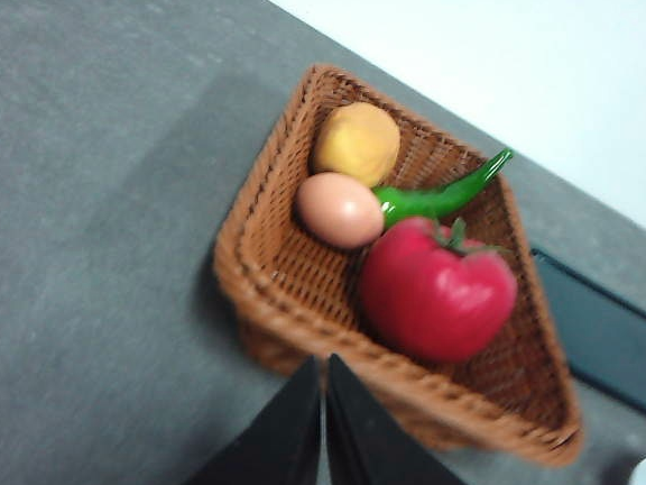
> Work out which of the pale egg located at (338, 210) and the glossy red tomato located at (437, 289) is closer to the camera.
The glossy red tomato.
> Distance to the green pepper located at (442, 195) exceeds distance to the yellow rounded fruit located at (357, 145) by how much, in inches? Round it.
Approximately 2 inches.
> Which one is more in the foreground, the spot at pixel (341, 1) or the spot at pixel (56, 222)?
The spot at pixel (56, 222).
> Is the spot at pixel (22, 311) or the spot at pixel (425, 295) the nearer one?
The spot at pixel (22, 311).
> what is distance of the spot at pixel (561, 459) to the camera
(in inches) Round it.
Approximately 9 inches.
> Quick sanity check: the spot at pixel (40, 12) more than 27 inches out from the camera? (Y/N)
N.
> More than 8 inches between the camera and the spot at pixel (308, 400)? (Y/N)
N.
